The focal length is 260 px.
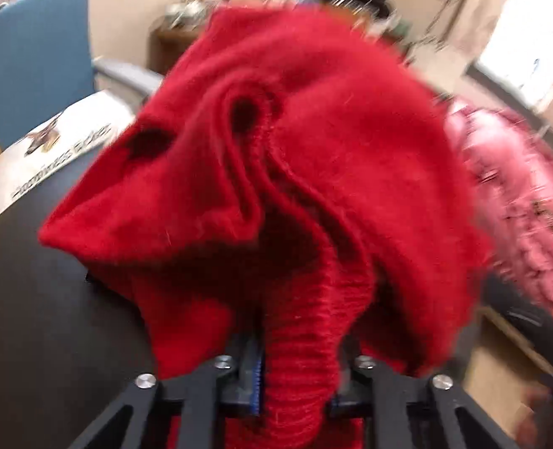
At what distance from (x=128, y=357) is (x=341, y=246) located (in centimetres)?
22.0

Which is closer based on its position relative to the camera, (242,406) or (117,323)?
(242,406)

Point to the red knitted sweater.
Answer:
(282, 169)

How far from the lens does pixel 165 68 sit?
108.6 cm

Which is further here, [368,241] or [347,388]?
[368,241]

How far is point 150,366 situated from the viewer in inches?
7.29

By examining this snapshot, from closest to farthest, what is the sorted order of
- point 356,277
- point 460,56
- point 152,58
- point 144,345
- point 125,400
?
point 125,400 < point 356,277 < point 144,345 < point 152,58 < point 460,56

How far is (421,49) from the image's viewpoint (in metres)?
1.738

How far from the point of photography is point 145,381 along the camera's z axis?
0.197 ft

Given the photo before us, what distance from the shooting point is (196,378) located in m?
0.064

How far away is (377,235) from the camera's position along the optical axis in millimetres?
84

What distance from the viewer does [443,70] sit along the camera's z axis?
1707 mm

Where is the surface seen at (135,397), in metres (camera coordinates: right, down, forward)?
(-0.041, 0.047, 0.052)

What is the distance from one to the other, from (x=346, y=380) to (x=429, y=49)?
2.754m

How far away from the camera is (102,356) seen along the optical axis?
0.582ft

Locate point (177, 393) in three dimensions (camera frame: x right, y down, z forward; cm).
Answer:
(-3.0, 4.9, 5.9)

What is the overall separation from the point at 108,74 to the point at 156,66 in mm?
586

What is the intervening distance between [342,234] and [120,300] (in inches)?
9.26
